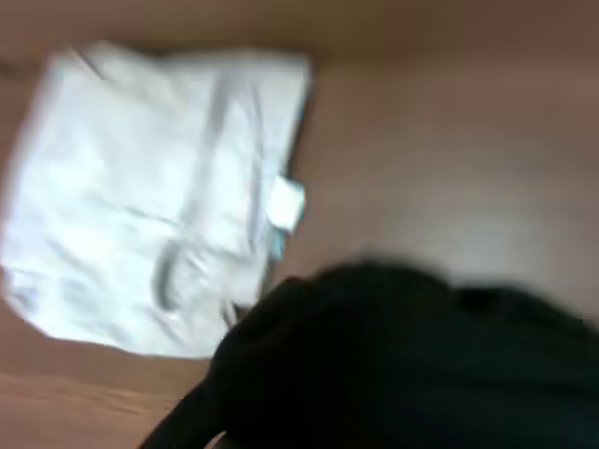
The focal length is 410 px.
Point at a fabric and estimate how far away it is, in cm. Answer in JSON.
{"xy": [132, 235], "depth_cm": 35.0}
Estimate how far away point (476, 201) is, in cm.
40.9
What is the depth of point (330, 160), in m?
0.44
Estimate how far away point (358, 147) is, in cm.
44.1
